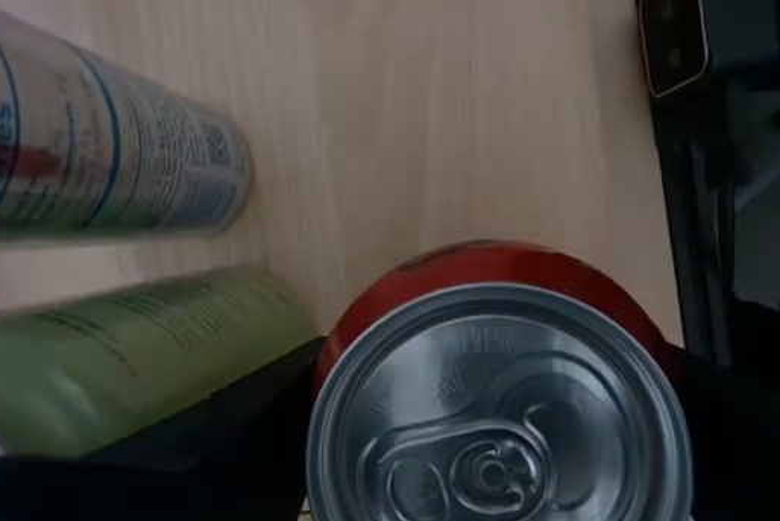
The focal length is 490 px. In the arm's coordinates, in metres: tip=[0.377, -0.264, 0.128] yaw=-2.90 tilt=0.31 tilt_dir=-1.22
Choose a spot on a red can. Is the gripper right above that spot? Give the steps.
Red can: at (490, 410)
Spot straight below the gripper: (492, 363)
Gap right in the image ≈ -0.001 m
Gap up in the image ≈ -0.001 m
Image right, in the arm's axes = (cos(yaw), sin(yaw)) = (cos(-2.90), sin(-2.90)) = (-0.971, -0.239)
Image up, in the arm's axes = (-sin(yaw), cos(yaw)) = (0.239, -0.971)
Move = gap right × image right + gap up × image up = -0.001 × (-0.971, -0.239) + (-0.001) × (0.239, -0.971) = (0.001, 0.001) m
Target = tip + move = (0.377, -0.264) + (0.001, 0.001) = (0.378, -0.263) m
Length of the move = √(0.001² + 0.001²) = 0.001 m
Lined up (within 0.02 m)? 0.001 < 0.02, so yes
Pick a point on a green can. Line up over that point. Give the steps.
Green can: at (125, 357)
Spot straight below the gripper: (492, 363)
Gap right in the image ≈ -0.074 m
Gap up in the image ≈ 0.003 m
Image right, in the arm's axes = (cos(yaw), sin(yaw)) = (cos(-2.90), sin(-2.90)) = (-0.971, -0.239)
Image up, in the arm's axes = (-sin(yaw), cos(yaw)) = (0.239, -0.971)
Move = gap right × image right + gap up × image up = -0.074 × (-0.971, -0.239) + 0.003 × (0.239, -0.971) = (0.073, 0.015) m
Target = tip + move = (0.377, -0.264) + (0.073, 0.015) = (0.450, -0.249) m
Length of the move = √(0.073² + 0.015²) = 0.075 m
Lined up before moving (within 0.02 m)? 0.075 ≥ 0.02, so no
